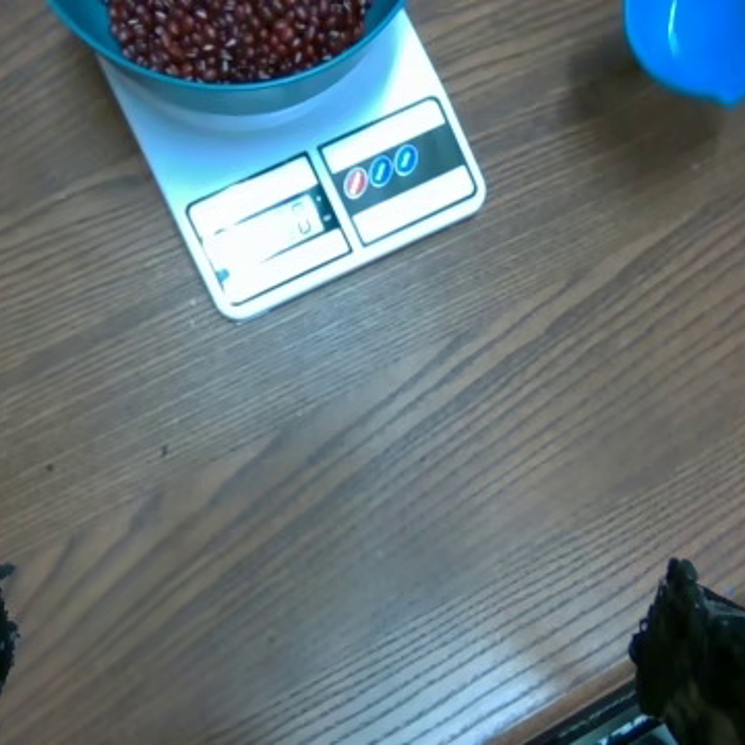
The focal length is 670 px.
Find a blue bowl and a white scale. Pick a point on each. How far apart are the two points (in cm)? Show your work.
Blue bowl: at (721, 48), depth ≈ 32.6 cm
White scale: at (307, 187), depth ≈ 33.8 cm
Difference in the image plane ≈ 21.4 cm
Depth difference = 33.8 - 32.6 = 1.2 cm
Total distance = √(difference in the image plane² + depth difference²) = √(21.4² + 1.2²) = 21.4 cm
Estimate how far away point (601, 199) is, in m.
0.368
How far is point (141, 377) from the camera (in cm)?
34.6
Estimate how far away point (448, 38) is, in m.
0.368
